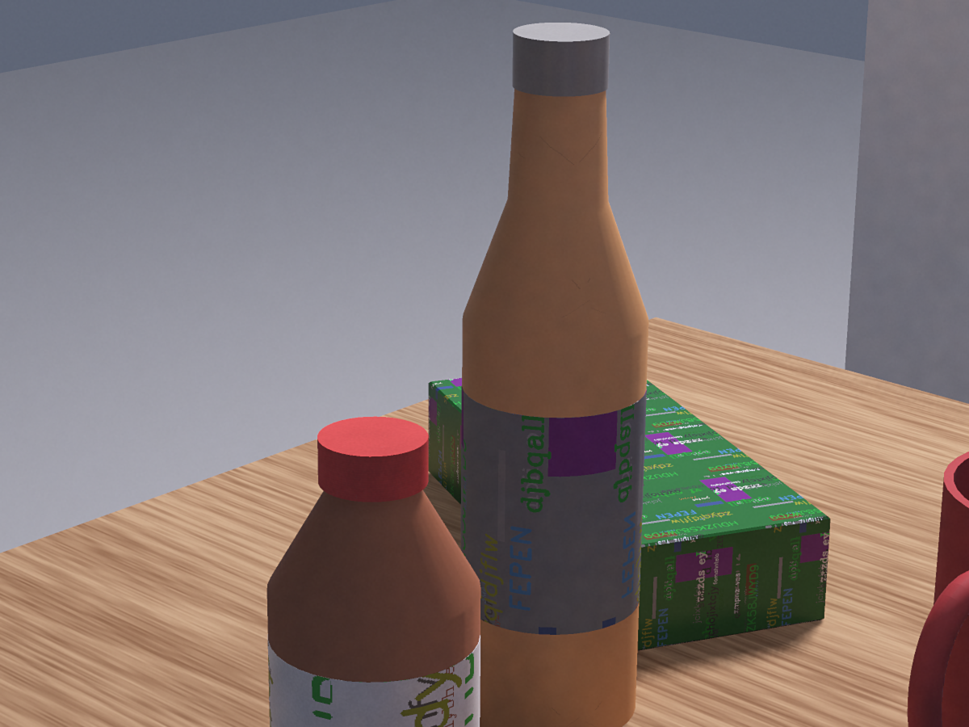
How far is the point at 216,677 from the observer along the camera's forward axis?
31.93 inches

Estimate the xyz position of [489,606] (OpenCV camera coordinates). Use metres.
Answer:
(0.002, 0.079, 0.760)

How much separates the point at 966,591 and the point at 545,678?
0.489ft

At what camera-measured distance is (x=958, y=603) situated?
679 mm

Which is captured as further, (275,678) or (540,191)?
(540,191)

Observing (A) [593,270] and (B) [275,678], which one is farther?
(A) [593,270]

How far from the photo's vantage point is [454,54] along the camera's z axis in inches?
239.84

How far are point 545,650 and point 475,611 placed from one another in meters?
0.125

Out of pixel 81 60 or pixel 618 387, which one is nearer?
pixel 618 387

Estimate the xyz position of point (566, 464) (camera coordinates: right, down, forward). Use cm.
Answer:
(2.6, 3.2, 73.5)

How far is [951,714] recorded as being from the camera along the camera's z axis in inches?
28.48

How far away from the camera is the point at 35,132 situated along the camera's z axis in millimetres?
5247

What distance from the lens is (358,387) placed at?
12.061ft

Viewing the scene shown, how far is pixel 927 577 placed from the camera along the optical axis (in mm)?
895

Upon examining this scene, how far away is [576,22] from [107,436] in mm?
3341

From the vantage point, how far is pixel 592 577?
0.751 m

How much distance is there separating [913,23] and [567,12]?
543.9 cm
